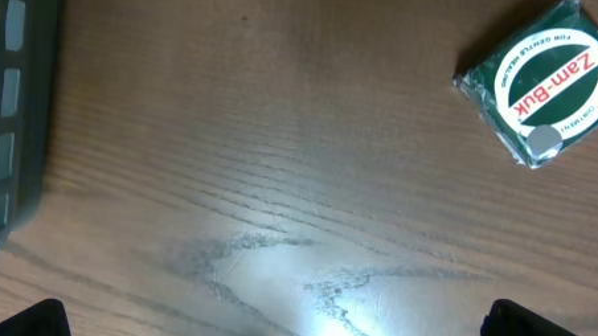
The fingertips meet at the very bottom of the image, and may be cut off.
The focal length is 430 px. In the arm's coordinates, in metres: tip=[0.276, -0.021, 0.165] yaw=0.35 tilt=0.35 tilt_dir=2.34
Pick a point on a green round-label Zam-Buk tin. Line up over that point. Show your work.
Green round-label Zam-Buk tin: at (555, 82)
Where the gripper would land: (311, 188)
Offset right in the picture ≈ 0.123 m
Offset up in the picture ≈ 0.064 m
Picture right, in the arm's axes = (cos(yaw), sin(yaw)) = (cos(0.35), sin(0.35)) = (0.939, 0.343)
Picture up, in the arm's axes = (-sin(yaw), cos(yaw)) = (-0.343, 0.939)
Move = offset right × picture right + offset up × picture up = 0.123 × (0.939, 0.343) + 0.064 × (-0.343, 0.939) = (0.094, 0.102) m
Target = tip + move = (0.276, -0.021) + (0.094, 0.102) = (0.370, 0.081) m
Length of the move = √(0.094² + 0.102²) = 0.139 m
Lined up to begin with (within 0.02 m)? 0.139 ≥ 0.02, so no
